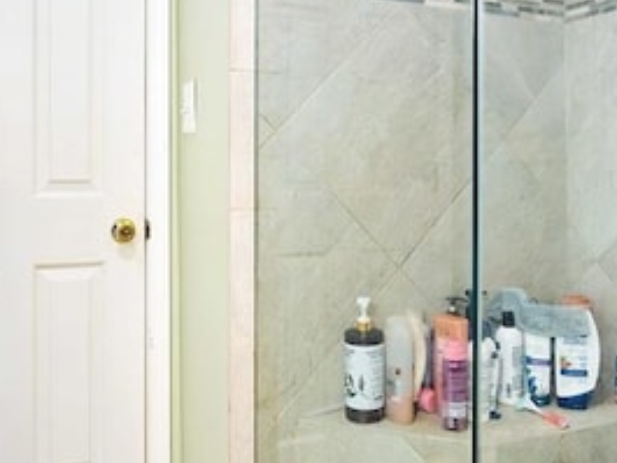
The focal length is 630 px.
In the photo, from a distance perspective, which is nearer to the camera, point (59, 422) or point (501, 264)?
point (501, 264)

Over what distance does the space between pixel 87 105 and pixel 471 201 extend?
3.66ft

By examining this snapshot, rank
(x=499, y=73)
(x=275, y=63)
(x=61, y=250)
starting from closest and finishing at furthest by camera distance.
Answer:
(x=499, y=73)
(x=275, y=63)
(x=61, y=250)

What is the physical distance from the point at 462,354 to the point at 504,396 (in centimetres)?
13

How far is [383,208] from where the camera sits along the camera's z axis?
120 cm

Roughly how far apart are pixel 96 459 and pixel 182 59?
111 centimetres

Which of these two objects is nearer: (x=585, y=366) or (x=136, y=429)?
(x=585, y=366)

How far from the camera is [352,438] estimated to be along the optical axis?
1.28 m

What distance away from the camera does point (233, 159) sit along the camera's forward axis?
133 cm

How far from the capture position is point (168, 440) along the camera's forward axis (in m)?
1.78

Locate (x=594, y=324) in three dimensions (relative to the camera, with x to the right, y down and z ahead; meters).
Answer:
(0.49, 0.16, 1.13)

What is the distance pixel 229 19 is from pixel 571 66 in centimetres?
69

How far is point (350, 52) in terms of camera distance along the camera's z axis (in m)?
1.23

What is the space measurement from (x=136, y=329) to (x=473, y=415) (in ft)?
3.45

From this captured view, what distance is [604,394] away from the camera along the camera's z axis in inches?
43.9

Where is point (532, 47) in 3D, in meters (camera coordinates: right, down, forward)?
(0.36, -0.30, 1.00)

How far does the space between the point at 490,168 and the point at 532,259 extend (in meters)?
0.19

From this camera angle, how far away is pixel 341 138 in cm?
125

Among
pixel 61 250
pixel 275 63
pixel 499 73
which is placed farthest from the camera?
pixel 61 250

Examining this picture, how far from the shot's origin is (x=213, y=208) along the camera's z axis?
1.46m

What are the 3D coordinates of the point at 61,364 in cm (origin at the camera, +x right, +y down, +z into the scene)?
(-66, 35, 167)

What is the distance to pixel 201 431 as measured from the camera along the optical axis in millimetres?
1607

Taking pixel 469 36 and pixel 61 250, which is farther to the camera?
pixel 61 250
